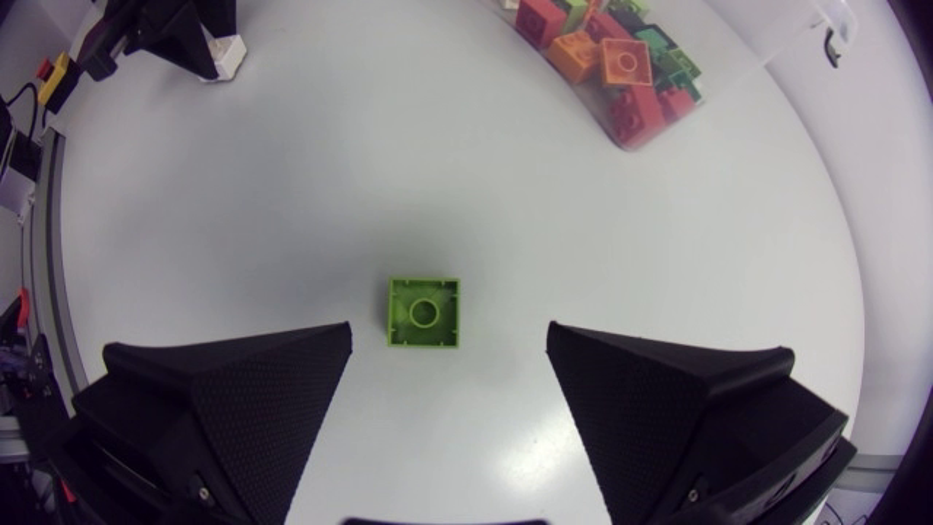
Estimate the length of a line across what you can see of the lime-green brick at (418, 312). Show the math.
Physical size ≈ 3.3 cm
Endpoints: (387, 312), (458, 312)
Apparent size = 458 − 387 = 71 px
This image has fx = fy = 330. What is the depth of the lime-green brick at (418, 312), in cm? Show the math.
Distance = focal length × physical size ÷ apparent size = 330 × 3.3 ÷ 71 = 15.3 cm
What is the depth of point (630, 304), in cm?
17.4
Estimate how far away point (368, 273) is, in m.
0.17
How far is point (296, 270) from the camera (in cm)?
16.4
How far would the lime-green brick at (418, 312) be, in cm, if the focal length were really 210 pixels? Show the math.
Distance = focal length × physical size ÷ apparent size = 210 × 3.3 ÷ 71 = 9.8 cm
